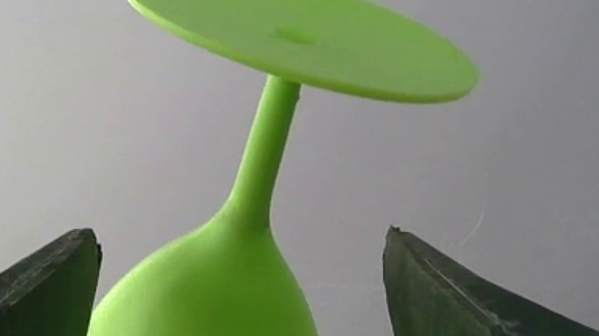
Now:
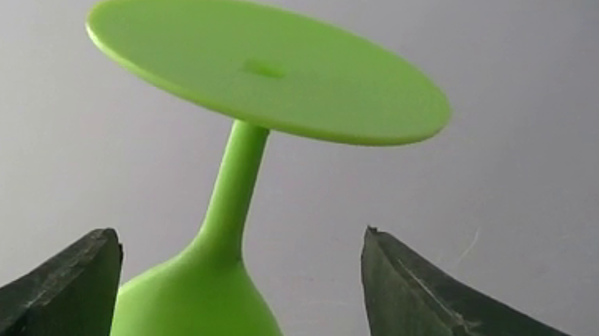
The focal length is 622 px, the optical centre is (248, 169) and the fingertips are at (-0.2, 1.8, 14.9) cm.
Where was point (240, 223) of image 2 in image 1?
[269, 190]
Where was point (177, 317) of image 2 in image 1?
[202, 287]
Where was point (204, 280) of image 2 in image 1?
[231, 247]
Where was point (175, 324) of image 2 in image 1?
[200, 294]
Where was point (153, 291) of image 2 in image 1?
[177, 262]
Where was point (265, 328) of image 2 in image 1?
[291, 299]
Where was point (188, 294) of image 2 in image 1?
[215, 262]
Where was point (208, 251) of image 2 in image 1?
[238, 217]
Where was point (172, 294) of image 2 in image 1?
[198, 263]
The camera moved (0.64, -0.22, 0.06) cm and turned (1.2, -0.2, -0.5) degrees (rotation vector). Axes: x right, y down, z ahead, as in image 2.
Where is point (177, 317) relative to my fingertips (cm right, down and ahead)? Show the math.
Same point in image 1: (202, 287)
Lens distortion: small
With the camera's turn undone = (202, 287) rotated by (-1.2, 0.2, 0.5) degrees = (203, 300)
Disparity in x = 203 - 177 = 26 px
Pixels from centre = 203 - 248 = -45 px
Depth = (focal length * move right - pixels from centre * move ahead) / disparity = (622 * 0.64 - (-45) * 0.06) / 26 = (398.08 - (-2.7)) / 26 = 400.78 / 26 = 15.4 cm
Right of the camera = (x - centre x) * depth / focal length = (177 - 248) * 15.4 / 622 = -1.8 cm
Down from the camera = (y - centre y) * depth / focal length = (317 - 169) * 15.4 / 622 = 3.7 cm
From the fingertips = (right, down, depth) - fingertips = (-1.8, 3.7, 15.4) - (-0.2, 1.8, 14.9) = (-1.6, 1.9, 0.5) cm
Would the fingertips close on that exact spot? maybe
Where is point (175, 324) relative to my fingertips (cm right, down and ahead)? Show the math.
Same point in image 1: (200, 294)
Lens distortion: small
With the camera's turn undone = (200, 294) rotated by (-1.2, 0.2, 0.5) degrees = (201, 307)
Disparity in x = 201 - 175 = 26 px
Pixels from centre = 201 - 248 = -47 px
Depth = (focal length * move right - pixels from centre * move ahead) / disparity = (622 * 0.64 - (-47) * 0.06) / 26 = (398.08 - (-2.82)) / 26 = 400.9 / 26 = 15.4 cm
Right of the camera = (x - centre x) * depth / focal length = (175 - 248) * 15.4 / 622 = -1.8 cm
Down from the camera = (y - centre y) * depth / focal length = (324 - 169) * 15.4 / 622 = 3.8 cm
From the fingertips = (right, down, depth) - fingertips = (-1.8, 3.8, 15.4) - (-0.2, 1.8, 14.9) = (-1.6, 2.0, 0.5) cm
Would the fingertips close on that exact spot? maybe
